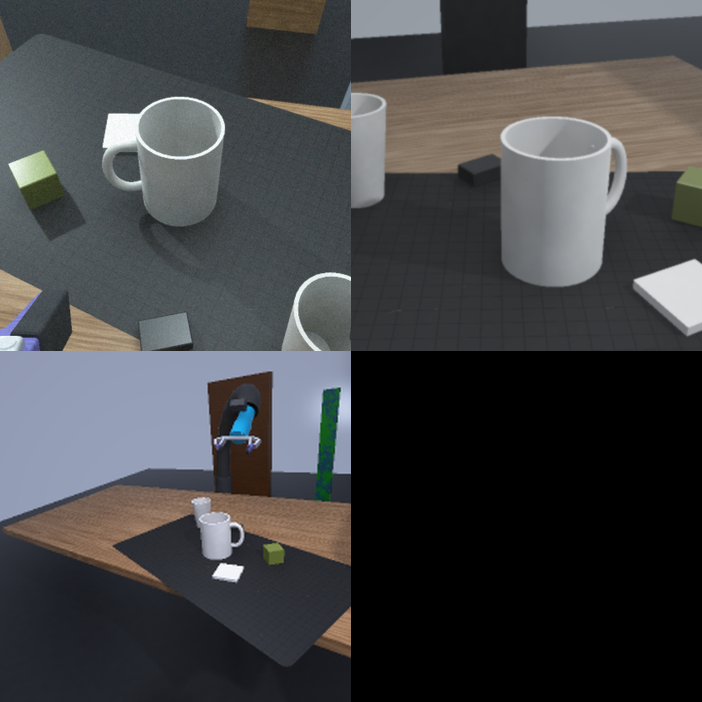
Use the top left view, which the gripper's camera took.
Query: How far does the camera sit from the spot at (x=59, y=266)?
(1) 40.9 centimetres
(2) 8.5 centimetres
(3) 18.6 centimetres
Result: 1
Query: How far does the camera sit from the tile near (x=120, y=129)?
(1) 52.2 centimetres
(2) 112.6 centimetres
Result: 1
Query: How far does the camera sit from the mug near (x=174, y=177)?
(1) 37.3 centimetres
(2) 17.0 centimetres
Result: 1
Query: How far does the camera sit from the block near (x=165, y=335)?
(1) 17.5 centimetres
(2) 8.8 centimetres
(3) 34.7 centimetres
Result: 3
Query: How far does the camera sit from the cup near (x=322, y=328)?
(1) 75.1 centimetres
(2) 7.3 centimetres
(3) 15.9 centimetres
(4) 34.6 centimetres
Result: 4
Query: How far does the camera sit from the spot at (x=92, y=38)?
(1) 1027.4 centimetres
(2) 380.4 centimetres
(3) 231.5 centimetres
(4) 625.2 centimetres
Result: 3
